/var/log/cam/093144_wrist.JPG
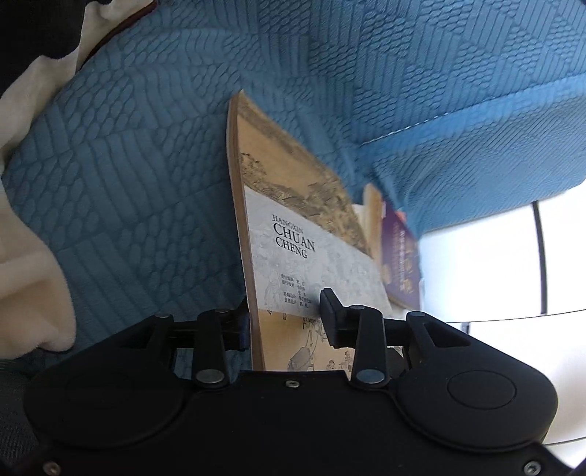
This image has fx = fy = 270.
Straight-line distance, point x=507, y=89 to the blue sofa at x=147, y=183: 43 cm.
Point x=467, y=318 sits 60 cm from the camera.
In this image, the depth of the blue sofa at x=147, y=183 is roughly 13 cm.
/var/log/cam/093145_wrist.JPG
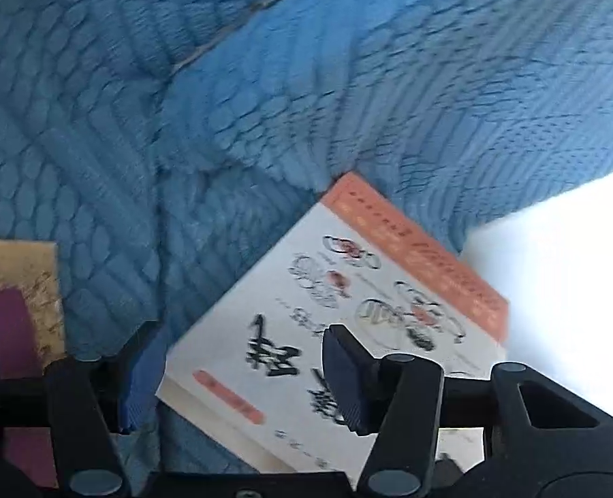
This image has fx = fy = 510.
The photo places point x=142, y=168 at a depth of 18 cm.
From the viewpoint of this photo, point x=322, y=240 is 25 cm away.
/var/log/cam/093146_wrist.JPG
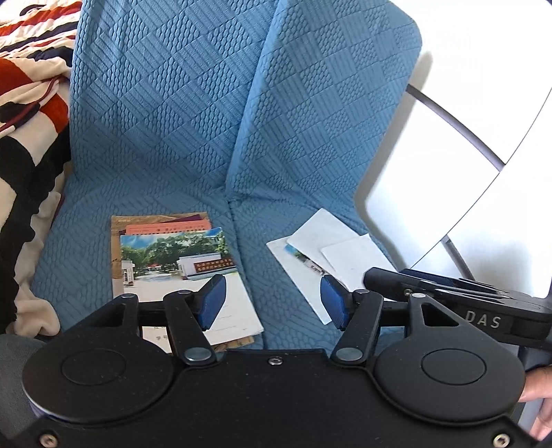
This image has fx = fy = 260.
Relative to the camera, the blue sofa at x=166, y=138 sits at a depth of 45 cm.
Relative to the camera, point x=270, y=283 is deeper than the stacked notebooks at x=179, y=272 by 9 cm.
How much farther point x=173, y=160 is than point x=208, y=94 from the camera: 7 cm.
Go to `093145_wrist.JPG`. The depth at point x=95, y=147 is 17 cm.
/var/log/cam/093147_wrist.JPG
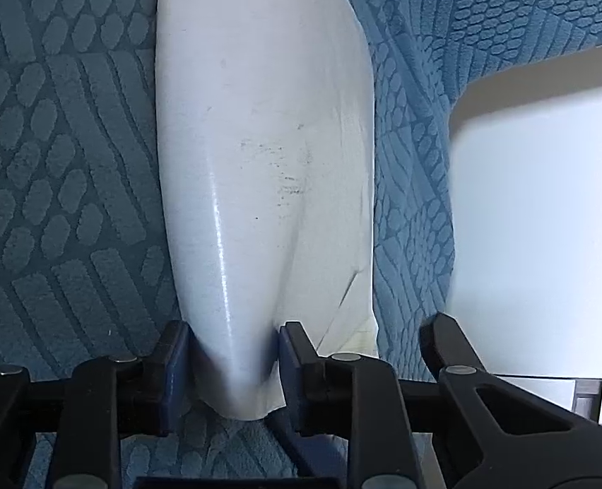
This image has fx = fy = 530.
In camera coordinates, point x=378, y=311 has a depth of 27 cm.
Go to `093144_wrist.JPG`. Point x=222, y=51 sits 17 cm from the camera.
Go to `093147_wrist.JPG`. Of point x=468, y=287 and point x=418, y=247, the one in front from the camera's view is point x=418, y=247.
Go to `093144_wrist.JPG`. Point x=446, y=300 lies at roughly 65 cm from the camera.
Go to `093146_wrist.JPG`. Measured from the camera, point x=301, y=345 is 36 cm away.
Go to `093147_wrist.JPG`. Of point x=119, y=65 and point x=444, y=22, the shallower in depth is point x=119, y=65.
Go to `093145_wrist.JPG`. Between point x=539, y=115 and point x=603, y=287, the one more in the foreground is point x=539, y=115.
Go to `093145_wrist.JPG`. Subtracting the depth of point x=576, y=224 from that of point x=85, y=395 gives -41 cm.
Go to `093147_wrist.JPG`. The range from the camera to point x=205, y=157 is 17 cm.
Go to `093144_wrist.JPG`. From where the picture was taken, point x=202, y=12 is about 16 cm away.
